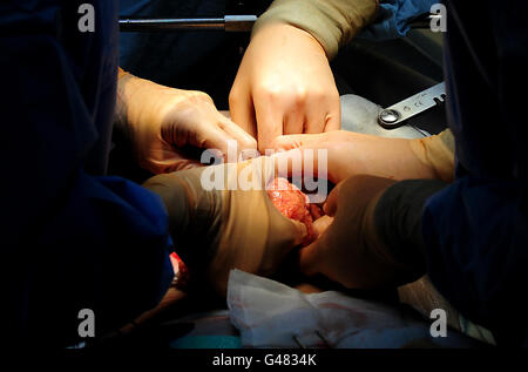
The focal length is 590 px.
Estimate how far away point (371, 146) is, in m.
0.600
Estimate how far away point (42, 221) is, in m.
0.392
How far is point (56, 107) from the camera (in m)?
0.381
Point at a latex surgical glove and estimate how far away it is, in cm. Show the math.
Pixel: (367, 156)
Edges: (273, 144), (452, 163)
Size in the image = sqrt((452 - 273)^2 + (163 - 144)^2) = 180 px
True size ≈ 18.0 cm
Depth = focal length * true size / size in the image = 590 * 18.0 / 180 = 59.0 cm
